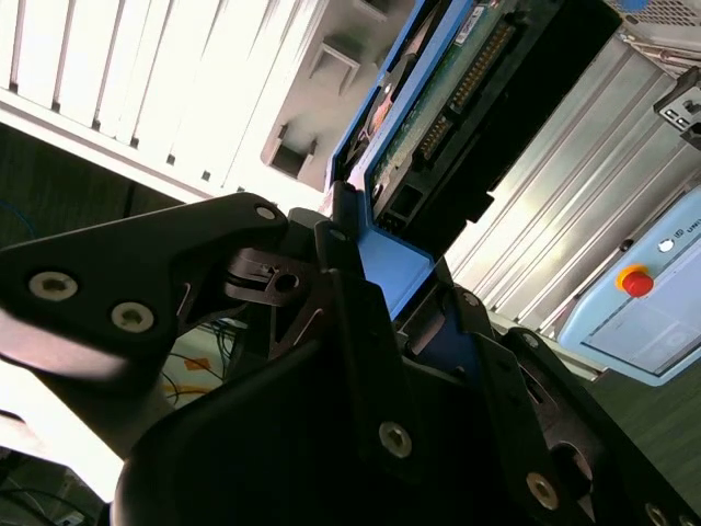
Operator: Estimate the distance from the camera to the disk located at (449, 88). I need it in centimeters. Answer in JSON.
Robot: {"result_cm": 11.9}
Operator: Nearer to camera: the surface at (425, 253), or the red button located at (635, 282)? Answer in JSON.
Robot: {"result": "surface at (425, 253)"}
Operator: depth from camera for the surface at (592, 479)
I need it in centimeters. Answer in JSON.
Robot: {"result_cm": 9.3}
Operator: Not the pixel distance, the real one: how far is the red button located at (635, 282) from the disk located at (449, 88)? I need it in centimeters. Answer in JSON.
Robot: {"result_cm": 47.4}
